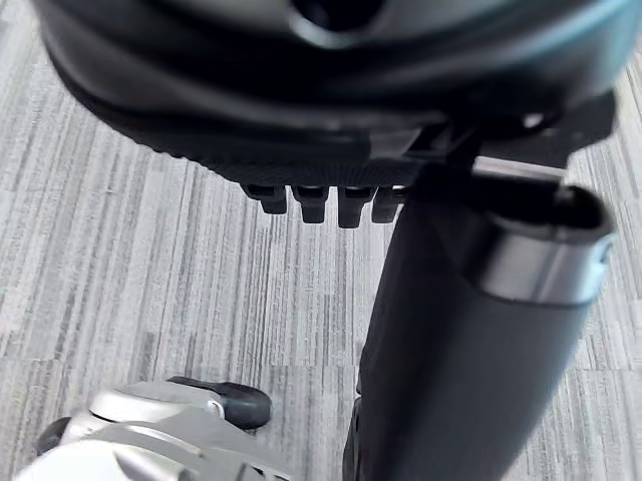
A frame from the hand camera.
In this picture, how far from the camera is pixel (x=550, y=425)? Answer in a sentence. I'd estimate 63.9 cm.
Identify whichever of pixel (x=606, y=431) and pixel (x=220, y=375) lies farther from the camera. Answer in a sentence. I think pixel (x=606, y=431).
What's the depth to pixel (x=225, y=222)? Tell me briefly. Approximately 59.8 cm.
